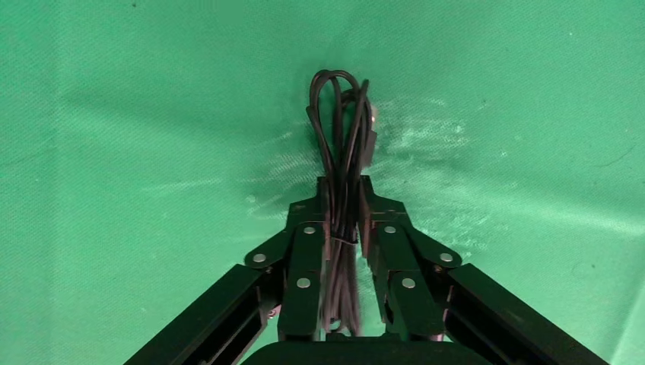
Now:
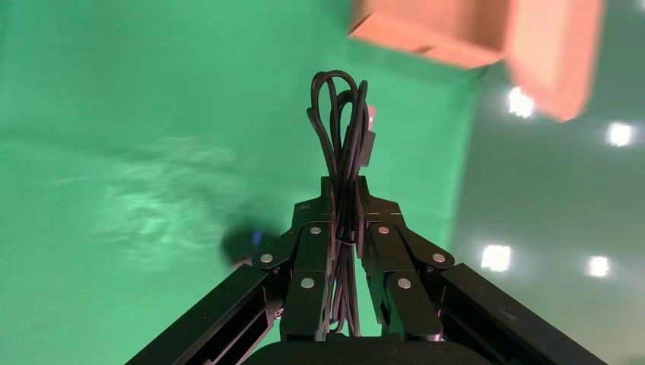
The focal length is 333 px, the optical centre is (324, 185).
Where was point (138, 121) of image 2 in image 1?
[297, 54]
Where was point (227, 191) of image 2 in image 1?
[454, 194]
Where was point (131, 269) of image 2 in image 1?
hidden
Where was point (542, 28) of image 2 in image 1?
out of view
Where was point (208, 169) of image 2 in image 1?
[423, 153]
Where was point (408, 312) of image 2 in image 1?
on the gripper
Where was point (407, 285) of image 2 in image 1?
on the gripper
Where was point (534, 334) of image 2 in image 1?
on the gripper
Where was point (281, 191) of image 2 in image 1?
[552, 193]
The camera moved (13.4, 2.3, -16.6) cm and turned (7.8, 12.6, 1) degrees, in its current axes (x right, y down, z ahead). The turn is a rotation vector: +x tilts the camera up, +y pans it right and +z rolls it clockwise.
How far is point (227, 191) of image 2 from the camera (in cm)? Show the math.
In image 1: (454, 194)
Lens distortion: small
Without the rotation = (454, 194) rotated by (-7.8, -12.6, -1) degrees = (377, 237)
Disparity in x = 377 - 227 = 150 px
Pixels from centre = 377 - 324 = 53 px
Depth = (focal length · move right - pixels from centre · move ahead) / disparity = (333 · 13.4 - 53 · (-16.6)) / 150 = (4462.2 - (-879.8)) / 150 = 5342 / 150 = 35.6 cm
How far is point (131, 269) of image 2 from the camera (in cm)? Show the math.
In image 1: hidden, so can't triangulate
Depth ≈ 32.9 cm
